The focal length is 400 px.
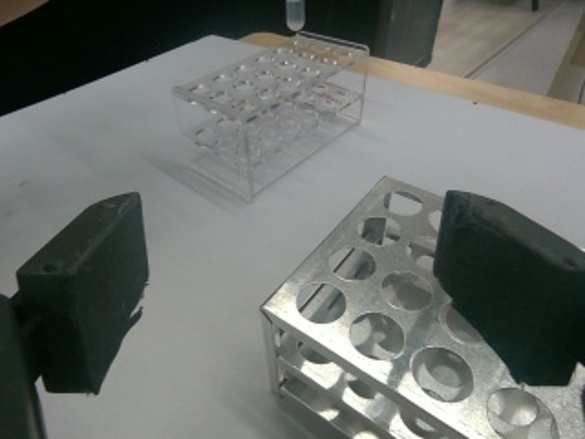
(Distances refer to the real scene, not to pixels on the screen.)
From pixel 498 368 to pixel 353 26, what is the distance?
150.7cm

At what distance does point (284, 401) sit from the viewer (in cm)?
19.6

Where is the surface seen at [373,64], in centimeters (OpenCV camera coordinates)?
(11.0, -21.1, 55.2)

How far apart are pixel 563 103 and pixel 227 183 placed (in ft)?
1.281

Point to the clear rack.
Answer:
(269, 110)

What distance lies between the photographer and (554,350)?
77 mm

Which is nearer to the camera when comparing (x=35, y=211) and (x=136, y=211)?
(x=136, y=211)

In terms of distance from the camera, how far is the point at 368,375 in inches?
5.20

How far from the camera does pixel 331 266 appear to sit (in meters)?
0.168

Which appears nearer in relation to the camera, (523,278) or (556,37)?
(523,278)

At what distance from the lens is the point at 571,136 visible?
0.372m

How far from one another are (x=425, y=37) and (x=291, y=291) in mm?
2021

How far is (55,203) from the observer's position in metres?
0.310

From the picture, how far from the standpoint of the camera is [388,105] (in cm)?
42.2

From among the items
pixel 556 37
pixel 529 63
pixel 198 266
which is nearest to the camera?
pixel 198 266

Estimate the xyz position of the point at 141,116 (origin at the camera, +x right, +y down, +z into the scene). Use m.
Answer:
(-0.164, -0.112, 0.419)

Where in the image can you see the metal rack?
(388,344)

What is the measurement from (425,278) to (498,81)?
2.227 m

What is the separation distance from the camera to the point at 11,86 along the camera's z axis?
684 millimetres
